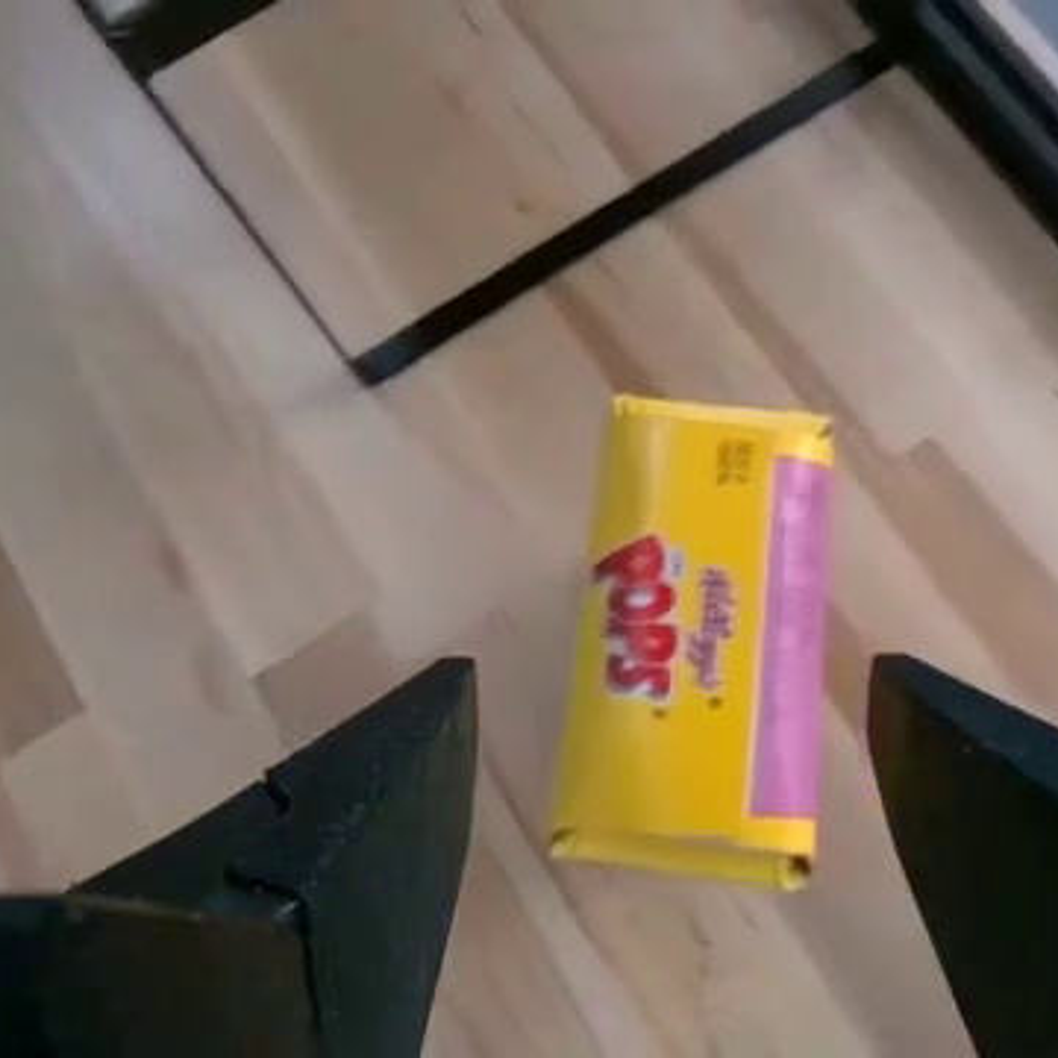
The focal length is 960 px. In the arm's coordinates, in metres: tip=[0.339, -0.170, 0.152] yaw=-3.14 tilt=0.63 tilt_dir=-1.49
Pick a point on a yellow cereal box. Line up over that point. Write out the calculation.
Yellow cereal box: pixel (697, 686)
Spot straight below the gripper: (678, 716)
Error right in the picture ≈ 0.003 m
Error up in the picture ≈ 0.004 m
Picture right, in the arm's axes = (cos(yaw), sin(yaw)) = (cos(-3.14), sin(-3.14)) = (-1.000, -0.002)
Picture up, in the arm's axes = (-sin(yaw), cos(yaw)) = (0.002, -1.000)
Move = error right * picture right + error up * picture up = 0.003 * (-1.000, -0.002) + 0.004 * (0.002, -1.000) = (-0.003, -0.004) m
Goal = tip + move = (0.339, -0.170) + (-0.003, -0.004) = (0.336, -0.174) m
Distance to move = sqrt((-0.003)^2 + (-0.004)^2) = 0.005 m
Lined up to begin with (within 0.02 m)? 0.005 < 0.02, so yes
